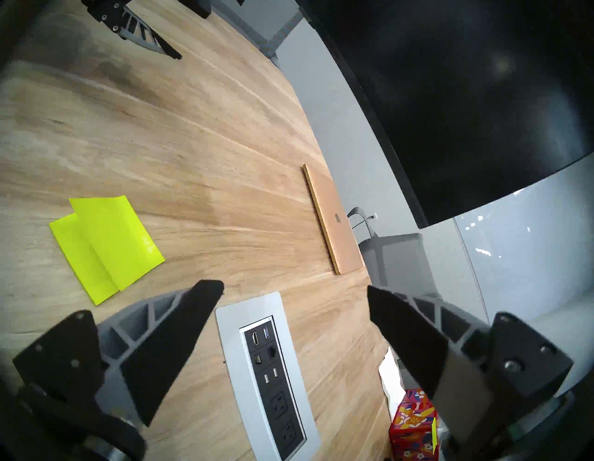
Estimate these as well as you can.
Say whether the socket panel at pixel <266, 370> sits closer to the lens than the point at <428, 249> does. yes
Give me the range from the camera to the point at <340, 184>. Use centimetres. 267.0 centimetres
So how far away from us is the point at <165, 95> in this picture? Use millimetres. 298 millimetres
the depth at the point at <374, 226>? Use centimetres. 245.7 centimetres
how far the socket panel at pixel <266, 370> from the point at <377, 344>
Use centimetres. 45.2 centimetres
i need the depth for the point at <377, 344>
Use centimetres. 60.0 centimetres
